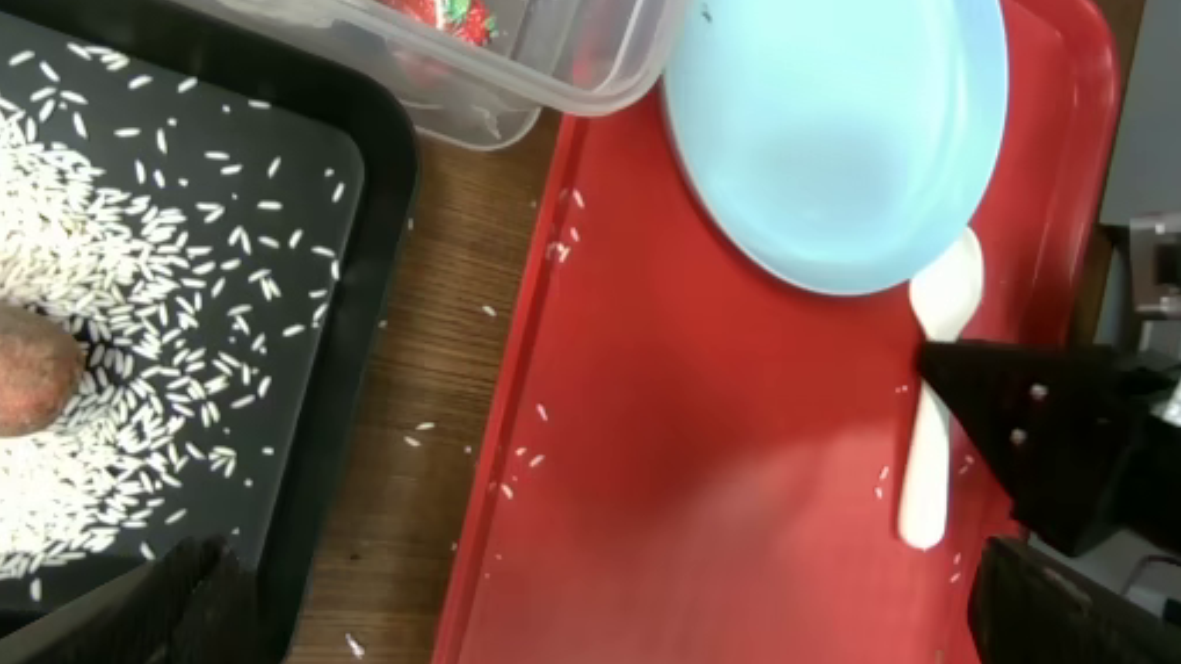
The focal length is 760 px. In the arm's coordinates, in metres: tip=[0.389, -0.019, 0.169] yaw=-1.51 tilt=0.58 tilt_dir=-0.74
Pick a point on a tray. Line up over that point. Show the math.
Tray: at (690, 583)
Going straight down, the gripper lands at: (382, 372)
Offset right in the picture ≈ 0.126 m
Offset up in the picture ≈ -0.098 m
Picture right, in the arm's axes = (cos(yaw), sin(yaw)) = (cos(-1.51), sin(-1.51)) = (0.061, -0.998)
Picture up, in the arm's axes = (-sin(yaw), cos(yaw)) = (0.998, 0.061)
Move = offset right × picture right + offset up × picture up = 0.126 × (0.061, -0.998) + (-0.098) × (0.998, 0.061) = (-0.090, -0.132) m
Target = tip + move = (0.389, -0.019) + (-0.090, -0.132) = (0.299, -0.151) m
Length of the move = √((-0.090)² + (-0.132)²) = 0.160 m
Lined up already (within 0.02 m)? 0.160 ≥ 0.02, so no
